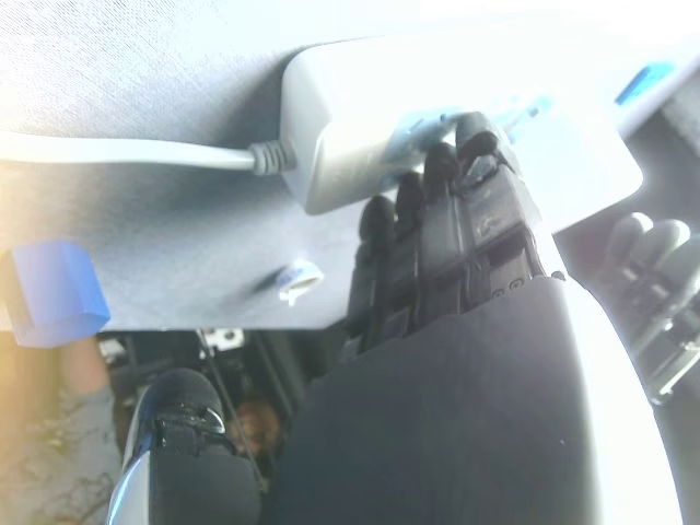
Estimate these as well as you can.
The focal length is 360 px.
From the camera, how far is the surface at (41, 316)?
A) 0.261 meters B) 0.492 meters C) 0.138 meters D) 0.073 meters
C)

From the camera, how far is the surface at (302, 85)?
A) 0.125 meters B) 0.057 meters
A)

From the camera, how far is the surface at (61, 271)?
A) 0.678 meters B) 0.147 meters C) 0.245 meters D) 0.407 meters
B)

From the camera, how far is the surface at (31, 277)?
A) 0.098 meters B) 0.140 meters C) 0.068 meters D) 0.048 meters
B)

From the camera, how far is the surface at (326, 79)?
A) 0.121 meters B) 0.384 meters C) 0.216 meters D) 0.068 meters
A)

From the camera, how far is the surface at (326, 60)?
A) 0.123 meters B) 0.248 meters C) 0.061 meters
A)

